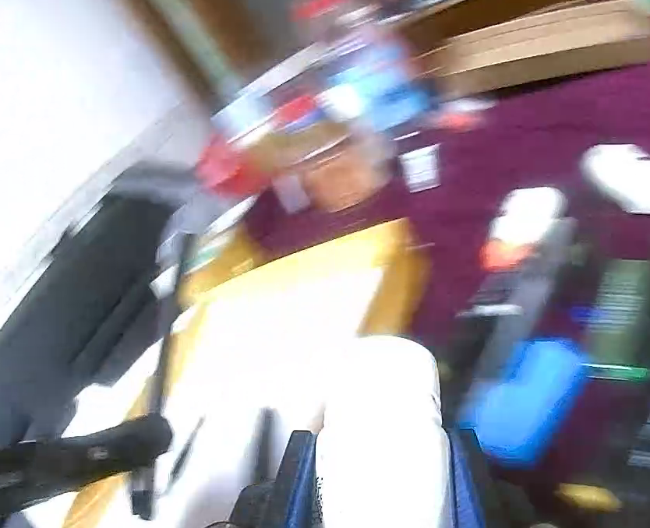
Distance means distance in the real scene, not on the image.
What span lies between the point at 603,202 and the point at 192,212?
1317mm

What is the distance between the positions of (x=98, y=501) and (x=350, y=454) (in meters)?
0.323

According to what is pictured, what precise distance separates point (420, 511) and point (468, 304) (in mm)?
231

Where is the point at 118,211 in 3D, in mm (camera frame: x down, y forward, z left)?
(-186, 1474, 678)

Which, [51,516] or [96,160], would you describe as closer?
[51,516]

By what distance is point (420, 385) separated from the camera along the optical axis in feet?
0.386

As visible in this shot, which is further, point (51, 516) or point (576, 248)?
point (51, 516)

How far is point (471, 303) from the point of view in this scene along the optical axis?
1.008ft

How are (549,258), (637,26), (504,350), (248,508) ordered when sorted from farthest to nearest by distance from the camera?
(637,26)
(549,258)
(504,350)
(248,508)

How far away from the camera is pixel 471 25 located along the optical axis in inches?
44.68

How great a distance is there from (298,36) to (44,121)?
97.3 cm

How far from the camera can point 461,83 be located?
0.563 m

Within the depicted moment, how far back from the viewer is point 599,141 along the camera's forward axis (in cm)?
37.3

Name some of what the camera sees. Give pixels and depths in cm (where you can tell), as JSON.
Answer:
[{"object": "long cardboard box", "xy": [551, 38]}, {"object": "white bottle", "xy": [385, 466], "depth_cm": 9.9}, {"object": "blue case", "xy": [521, 396], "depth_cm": 20.7}]

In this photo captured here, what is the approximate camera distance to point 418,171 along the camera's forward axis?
0.508 m

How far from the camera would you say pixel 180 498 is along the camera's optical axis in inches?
11.62

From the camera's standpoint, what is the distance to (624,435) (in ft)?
0.528

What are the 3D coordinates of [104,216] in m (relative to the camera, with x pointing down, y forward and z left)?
(-0.171, 1.467, 0.731)
